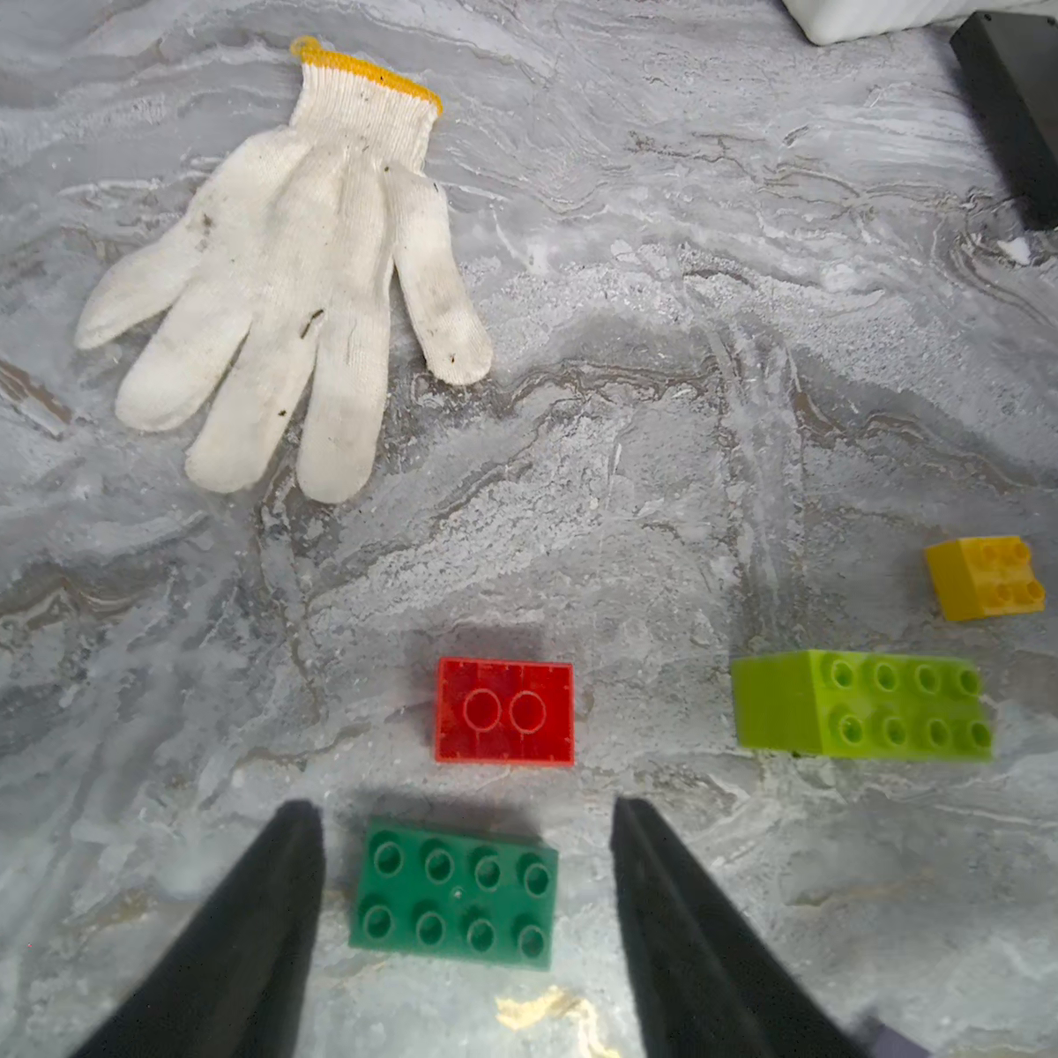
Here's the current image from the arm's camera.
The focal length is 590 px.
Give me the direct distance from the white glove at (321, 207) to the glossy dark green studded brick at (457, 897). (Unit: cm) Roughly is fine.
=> 26
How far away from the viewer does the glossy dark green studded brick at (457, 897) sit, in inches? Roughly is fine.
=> 7
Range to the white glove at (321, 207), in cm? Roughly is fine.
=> 27
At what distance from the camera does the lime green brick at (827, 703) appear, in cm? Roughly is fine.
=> 20
